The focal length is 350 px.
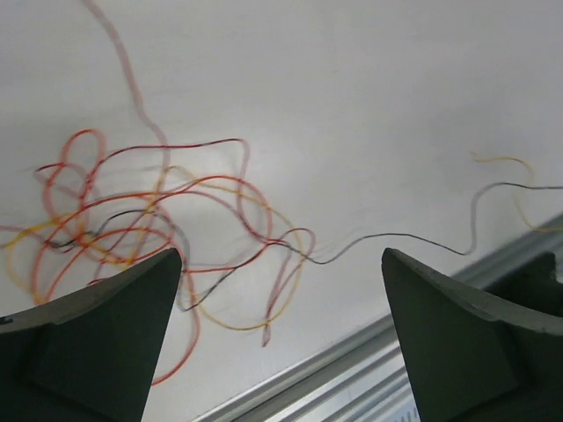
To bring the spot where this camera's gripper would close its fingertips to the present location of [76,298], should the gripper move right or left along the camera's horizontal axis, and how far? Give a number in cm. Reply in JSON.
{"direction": "left", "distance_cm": 4.9}

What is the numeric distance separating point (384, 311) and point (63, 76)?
374 mm

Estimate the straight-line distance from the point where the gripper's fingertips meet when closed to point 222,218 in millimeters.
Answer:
149

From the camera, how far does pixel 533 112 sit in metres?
0.47

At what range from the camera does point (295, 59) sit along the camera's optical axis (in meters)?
0.30

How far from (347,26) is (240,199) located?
0.20m

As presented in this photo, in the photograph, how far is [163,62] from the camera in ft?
0.84

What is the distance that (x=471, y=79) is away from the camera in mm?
401

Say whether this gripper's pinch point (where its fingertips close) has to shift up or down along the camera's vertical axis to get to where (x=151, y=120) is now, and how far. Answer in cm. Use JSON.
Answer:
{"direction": "up", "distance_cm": 9.4}

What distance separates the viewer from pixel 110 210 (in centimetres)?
25.4

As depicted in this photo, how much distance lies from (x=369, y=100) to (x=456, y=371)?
30.6 centimetres

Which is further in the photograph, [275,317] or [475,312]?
[275,317]

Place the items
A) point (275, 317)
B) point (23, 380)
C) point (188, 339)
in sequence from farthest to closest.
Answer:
point (275, 317) > point (188, 339) > point (23, 380)

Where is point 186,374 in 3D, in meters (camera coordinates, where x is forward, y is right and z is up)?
(0.296, -0.073, -0.131)

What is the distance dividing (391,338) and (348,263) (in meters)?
0.12

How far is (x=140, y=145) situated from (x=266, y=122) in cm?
10.6

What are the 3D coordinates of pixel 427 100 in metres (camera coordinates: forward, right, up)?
(0.373, 0.176, 0.137)

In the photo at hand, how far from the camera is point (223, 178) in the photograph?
28.7cm

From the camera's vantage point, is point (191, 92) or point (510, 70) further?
point (510, 70)

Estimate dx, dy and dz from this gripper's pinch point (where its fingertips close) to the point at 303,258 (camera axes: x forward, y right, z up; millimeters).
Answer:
(182, 34, -19)

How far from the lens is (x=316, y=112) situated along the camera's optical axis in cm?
31.6

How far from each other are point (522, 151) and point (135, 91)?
0.51 meters

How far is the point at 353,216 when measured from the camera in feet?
1.15

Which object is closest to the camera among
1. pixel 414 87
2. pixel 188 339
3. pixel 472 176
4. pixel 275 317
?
pixel 188 339

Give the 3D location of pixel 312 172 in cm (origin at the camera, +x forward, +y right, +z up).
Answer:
(32.3, 4.0, 4.7)

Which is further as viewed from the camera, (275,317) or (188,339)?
(275,317)

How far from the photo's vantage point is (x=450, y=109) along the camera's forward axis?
15.41 inches
